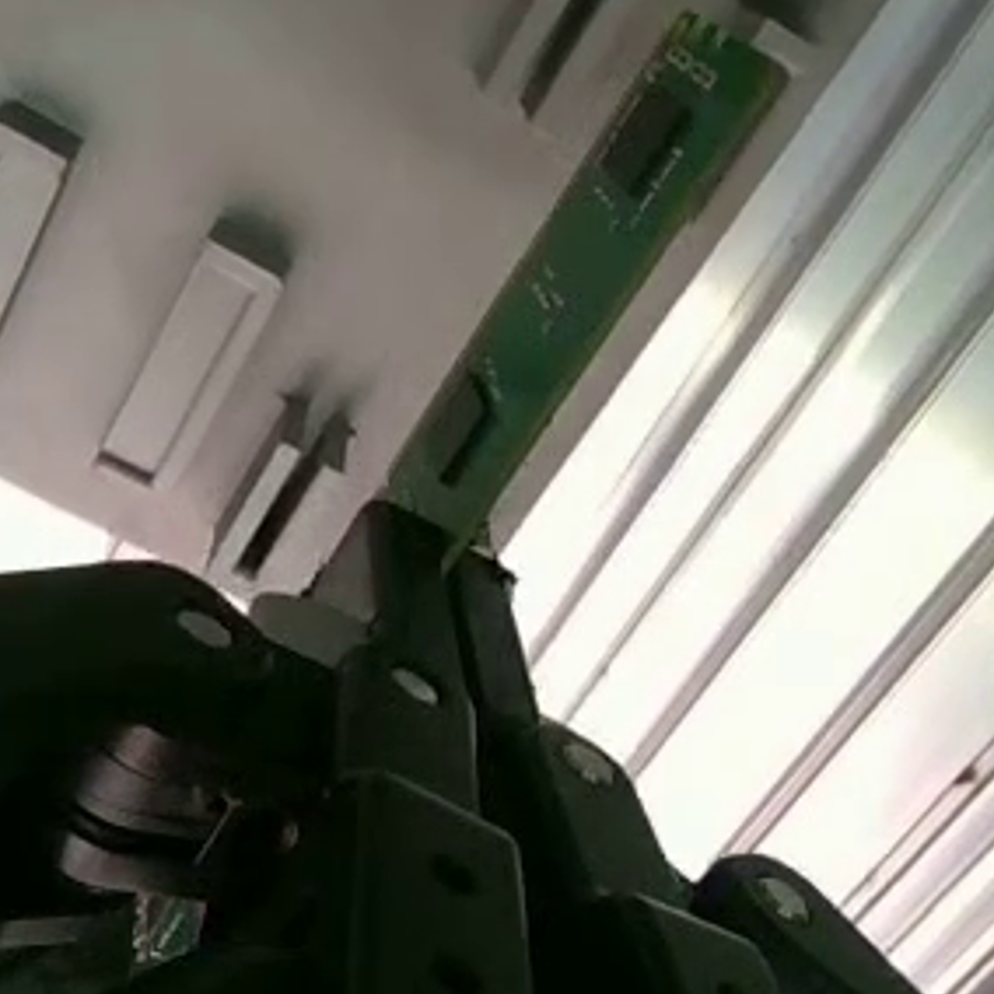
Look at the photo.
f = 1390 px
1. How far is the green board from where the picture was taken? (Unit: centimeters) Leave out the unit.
15.1
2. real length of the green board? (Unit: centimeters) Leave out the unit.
6.2
